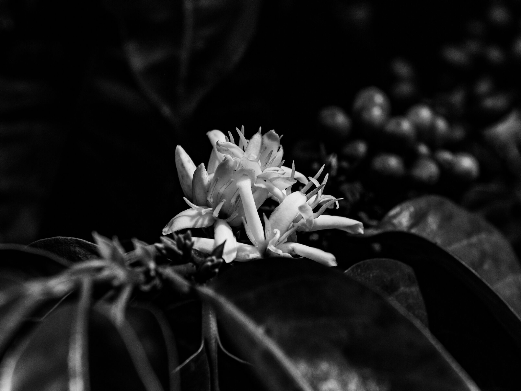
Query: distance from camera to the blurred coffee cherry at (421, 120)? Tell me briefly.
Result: 268 mm or so.
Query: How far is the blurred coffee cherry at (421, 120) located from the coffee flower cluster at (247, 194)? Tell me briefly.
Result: 131 mm or so.
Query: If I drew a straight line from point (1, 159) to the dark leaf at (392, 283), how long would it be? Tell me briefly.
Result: Just about 203 mm.
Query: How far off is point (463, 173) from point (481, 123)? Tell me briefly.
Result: ~39 mm
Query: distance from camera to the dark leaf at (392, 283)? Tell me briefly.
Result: About 170 mm from the camera.
